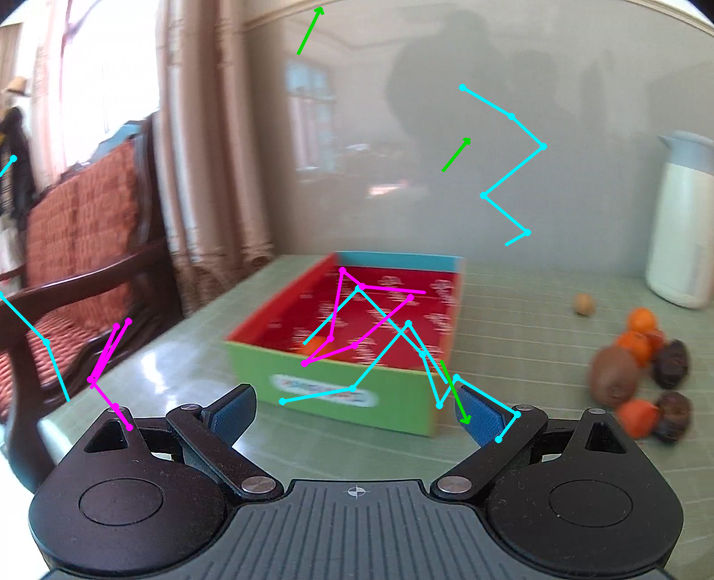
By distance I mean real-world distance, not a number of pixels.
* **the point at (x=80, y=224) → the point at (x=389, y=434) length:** 111.4cm
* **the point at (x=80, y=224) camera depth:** 77.0cm
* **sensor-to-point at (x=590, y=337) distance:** 30.5cm
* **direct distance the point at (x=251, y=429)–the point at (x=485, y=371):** 20.7cm
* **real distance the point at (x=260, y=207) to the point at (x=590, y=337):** 60.5cm
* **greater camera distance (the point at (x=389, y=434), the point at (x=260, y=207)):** the point at (x=260, y=207)
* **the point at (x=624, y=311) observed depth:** 34.0cm
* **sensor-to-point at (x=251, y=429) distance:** 23.8cm
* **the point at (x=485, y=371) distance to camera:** 28.2cm
